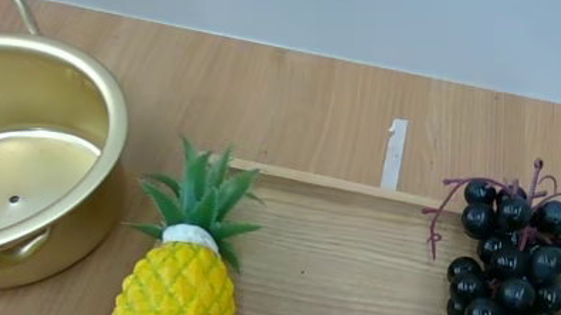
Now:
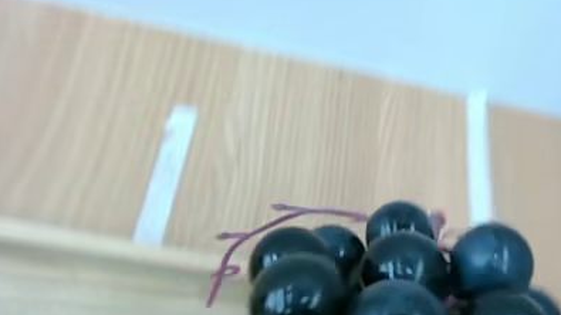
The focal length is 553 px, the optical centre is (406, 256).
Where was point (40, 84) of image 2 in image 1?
[315, 103]
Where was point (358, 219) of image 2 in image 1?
[516, 186]
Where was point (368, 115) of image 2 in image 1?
[517, 122]
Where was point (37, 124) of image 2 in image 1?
[317, 126]
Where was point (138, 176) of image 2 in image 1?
[377, 158]
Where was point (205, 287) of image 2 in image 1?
[427, 220]
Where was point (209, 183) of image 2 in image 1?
[419, 163]
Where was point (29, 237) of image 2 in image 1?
[334, 184]
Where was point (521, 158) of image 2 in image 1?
out of view
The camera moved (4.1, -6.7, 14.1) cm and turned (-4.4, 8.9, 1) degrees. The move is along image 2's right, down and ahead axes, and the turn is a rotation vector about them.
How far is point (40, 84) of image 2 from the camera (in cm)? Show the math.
In image 1: (315, 103)
Lens distortion: too large to triangulate
Depth by eye ≈ 27.0 cm
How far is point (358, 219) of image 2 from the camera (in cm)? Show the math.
In image 1: (516, 186)
Lens distortion: small
Corrected for the turn = (516, 186) rotated by (4.4, -8.9, -1) degrees = (428, 143)
Shift in y = 143 - 219 = -76 px
Pixels from centre = 143 - 256 = -113 px
Depth = (focal length × move down - pixels from centre × move ahead) / shift = (553 × (-6.7) - (-113) × 14.1) / (-76) = (-3705.1 - (-1593.3)) / (-76) = -2111.8 / (-76) = 27.8 cm
